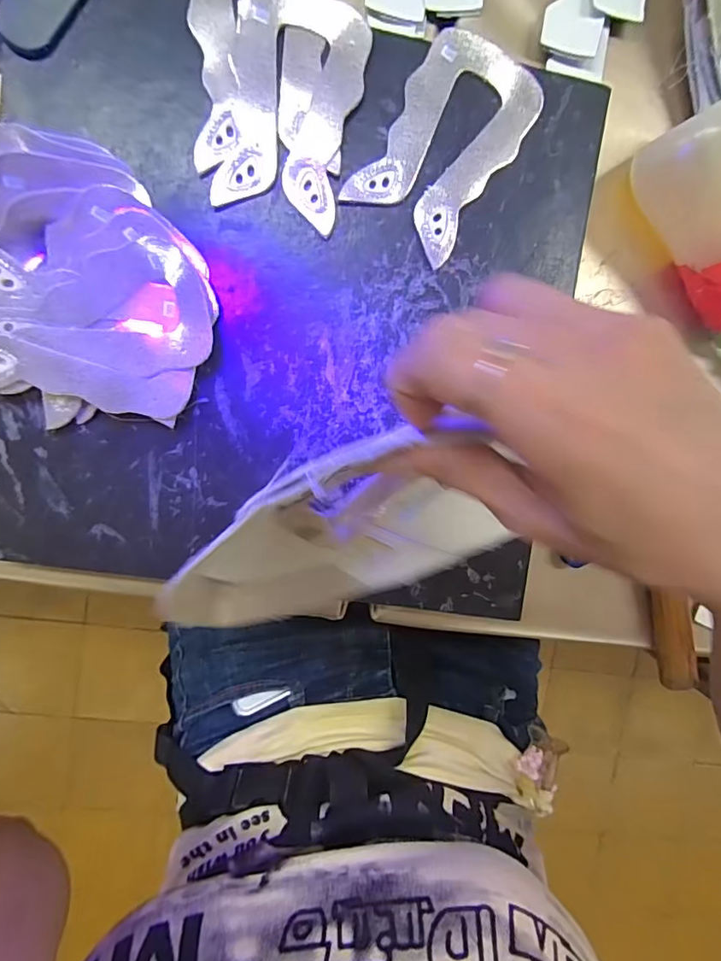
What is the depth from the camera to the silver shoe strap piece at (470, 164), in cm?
26.7
